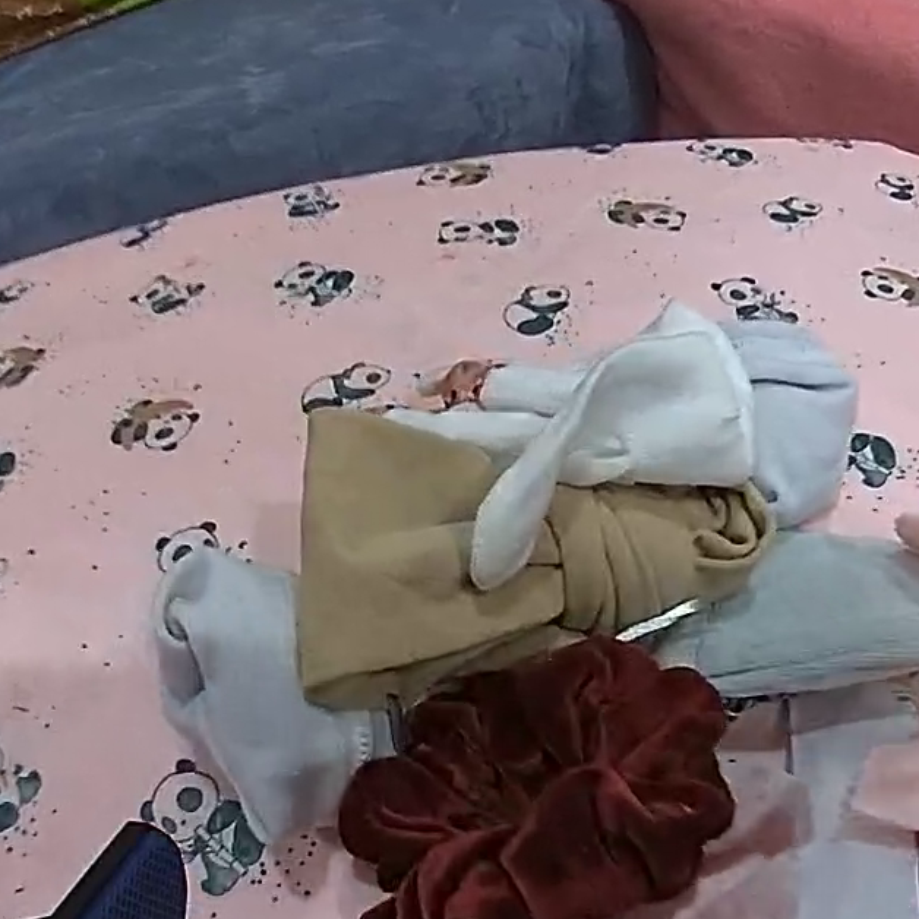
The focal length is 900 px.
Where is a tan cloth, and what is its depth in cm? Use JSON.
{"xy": [391, 618], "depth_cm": 17.4}
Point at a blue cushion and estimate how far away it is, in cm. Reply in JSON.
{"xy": [343, 63], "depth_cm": 56.8}
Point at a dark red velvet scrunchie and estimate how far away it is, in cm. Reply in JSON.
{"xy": [553, 796], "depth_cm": 15.2}
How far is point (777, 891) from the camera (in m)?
0.17
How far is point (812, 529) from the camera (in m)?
0.26
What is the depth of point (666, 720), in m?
0.16
